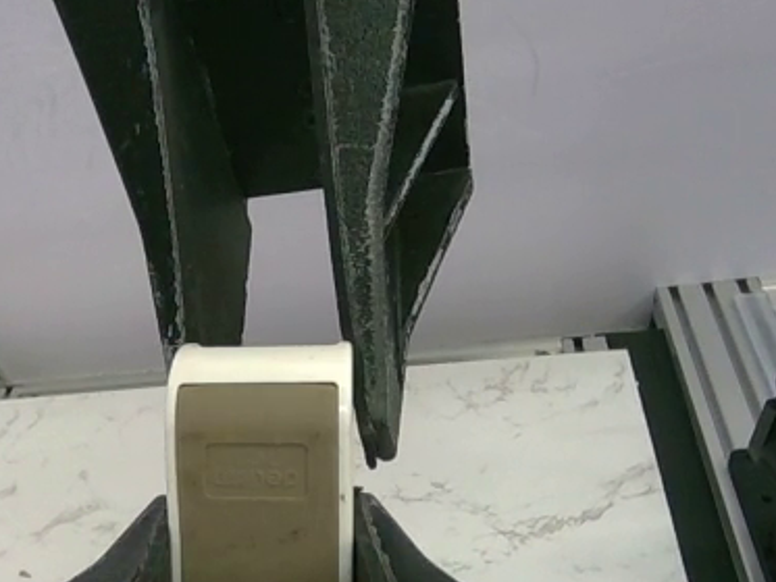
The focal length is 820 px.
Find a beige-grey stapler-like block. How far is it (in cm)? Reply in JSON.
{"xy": [256, 414], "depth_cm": 11.8}
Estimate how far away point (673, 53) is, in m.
0.62
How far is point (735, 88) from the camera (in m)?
0.63
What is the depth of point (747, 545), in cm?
57.0
